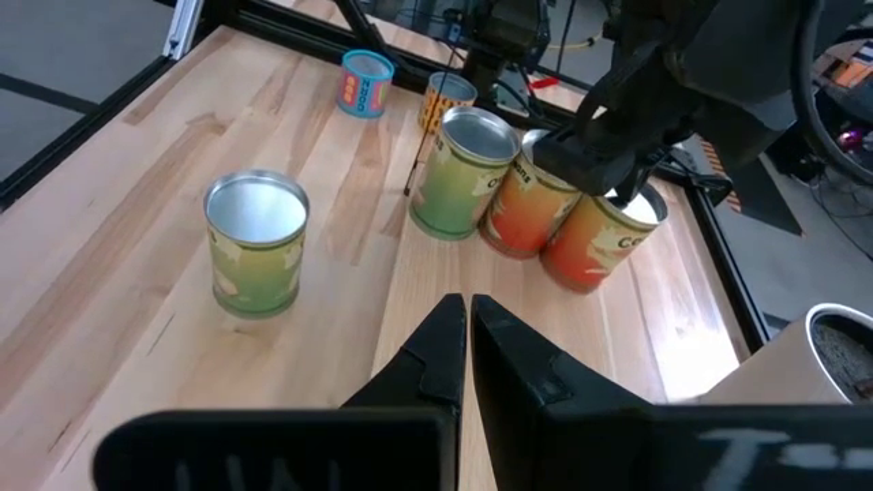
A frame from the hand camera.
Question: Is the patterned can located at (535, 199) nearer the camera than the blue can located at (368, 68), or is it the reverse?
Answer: The patterned can is nearer.

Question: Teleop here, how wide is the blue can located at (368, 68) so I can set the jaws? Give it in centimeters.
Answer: My estimate is 5.7 cm.

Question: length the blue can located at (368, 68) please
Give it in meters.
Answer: I'd say 0.081 m.

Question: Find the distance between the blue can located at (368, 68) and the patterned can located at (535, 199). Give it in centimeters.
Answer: Around 29.2 cm.

